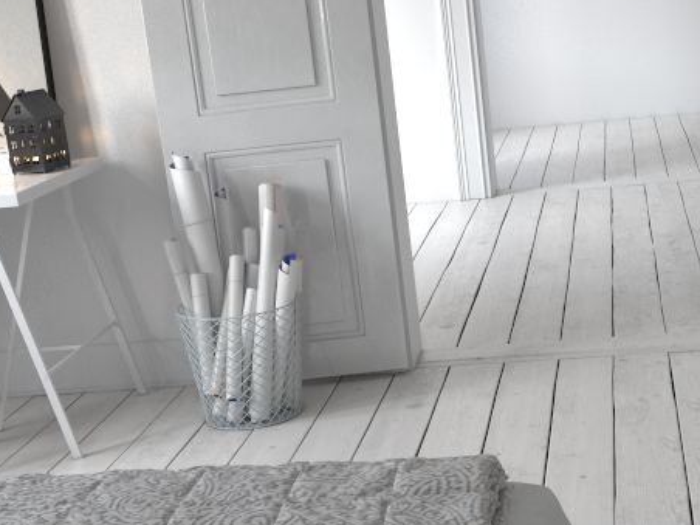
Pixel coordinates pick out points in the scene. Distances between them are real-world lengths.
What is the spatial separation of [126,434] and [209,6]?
129 centimetres

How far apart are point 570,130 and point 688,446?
20.5 ft

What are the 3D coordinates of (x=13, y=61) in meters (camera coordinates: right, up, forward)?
(-1.04, 0.62, 4.35)

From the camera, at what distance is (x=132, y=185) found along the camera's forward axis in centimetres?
444

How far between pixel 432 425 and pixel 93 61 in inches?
62.2

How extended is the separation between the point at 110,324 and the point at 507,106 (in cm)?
599

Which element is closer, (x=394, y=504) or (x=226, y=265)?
(x=394, y=504)

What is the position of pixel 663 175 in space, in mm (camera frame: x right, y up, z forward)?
(1705, 472, 7360)

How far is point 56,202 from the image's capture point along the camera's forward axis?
4502 millimetres

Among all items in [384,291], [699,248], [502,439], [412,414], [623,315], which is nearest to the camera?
[502,439]

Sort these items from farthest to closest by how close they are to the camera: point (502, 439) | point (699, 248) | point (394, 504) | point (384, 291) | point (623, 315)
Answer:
point (699, 248), point (623, 315), point (384, 291), point (502, 439), point (394, 504)

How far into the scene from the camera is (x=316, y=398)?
4248 millimetres

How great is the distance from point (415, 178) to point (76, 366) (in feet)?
10.2

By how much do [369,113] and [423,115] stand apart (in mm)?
3129

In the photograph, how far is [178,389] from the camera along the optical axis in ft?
14.8

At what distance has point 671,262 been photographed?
5.40 meters

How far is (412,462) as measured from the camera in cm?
194

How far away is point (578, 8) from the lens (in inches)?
382

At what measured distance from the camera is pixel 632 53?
9702 millimetres

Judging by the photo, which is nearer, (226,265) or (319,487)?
(319,487)

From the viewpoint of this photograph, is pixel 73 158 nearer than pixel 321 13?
No

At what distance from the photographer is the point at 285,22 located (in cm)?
414

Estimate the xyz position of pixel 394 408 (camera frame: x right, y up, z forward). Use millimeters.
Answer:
(132, -431, 4065)
